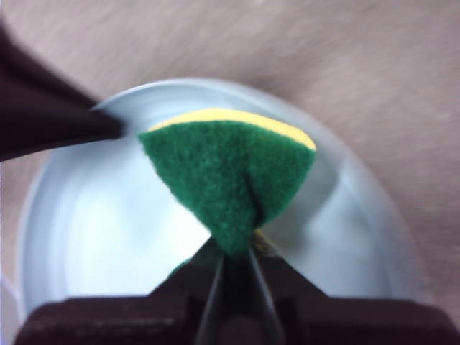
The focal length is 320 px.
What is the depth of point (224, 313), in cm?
10.8
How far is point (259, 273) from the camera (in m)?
0.10
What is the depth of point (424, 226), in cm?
28.4
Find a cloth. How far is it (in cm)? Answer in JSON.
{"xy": [231, 176], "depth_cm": 12.0}
